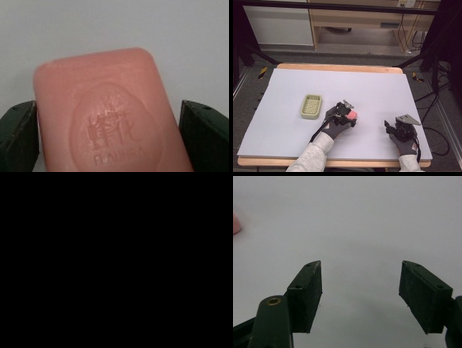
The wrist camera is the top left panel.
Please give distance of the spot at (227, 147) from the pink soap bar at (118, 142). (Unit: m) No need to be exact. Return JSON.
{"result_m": 0.03}

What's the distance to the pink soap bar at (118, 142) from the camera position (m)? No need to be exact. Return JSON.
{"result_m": 0.08}

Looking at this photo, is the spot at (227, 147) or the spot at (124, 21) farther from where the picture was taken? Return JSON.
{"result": "spot at (124, 21)"}

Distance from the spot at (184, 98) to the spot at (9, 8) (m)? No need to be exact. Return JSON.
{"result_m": 0.11}

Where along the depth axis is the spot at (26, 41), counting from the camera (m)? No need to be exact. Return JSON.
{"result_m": 0.13}

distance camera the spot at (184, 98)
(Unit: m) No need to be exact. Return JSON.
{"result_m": 0.13}

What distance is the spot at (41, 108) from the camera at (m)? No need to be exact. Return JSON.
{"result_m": 0.08}

